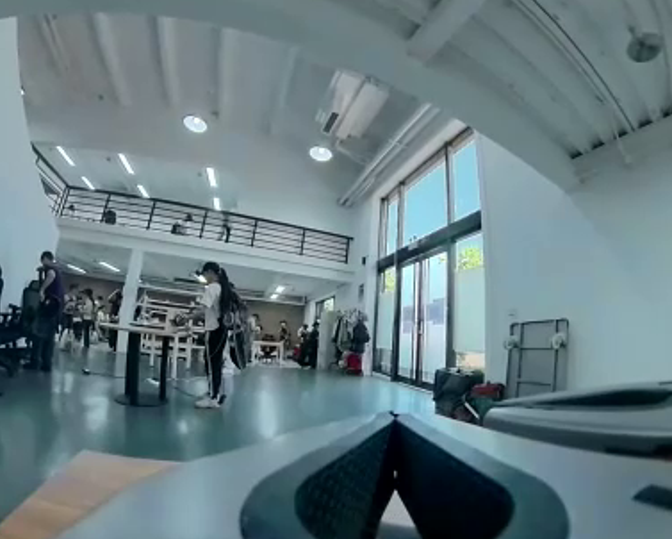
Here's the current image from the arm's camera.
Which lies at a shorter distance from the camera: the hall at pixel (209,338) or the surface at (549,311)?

The surface at (549,311).

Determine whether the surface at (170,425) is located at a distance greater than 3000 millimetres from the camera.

No.

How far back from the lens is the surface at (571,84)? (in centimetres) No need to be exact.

123 centimetres.

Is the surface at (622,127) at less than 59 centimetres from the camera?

No.

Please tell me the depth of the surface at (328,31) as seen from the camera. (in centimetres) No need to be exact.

121 centimetres.

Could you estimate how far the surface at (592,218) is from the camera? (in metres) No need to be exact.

1.77 metres.

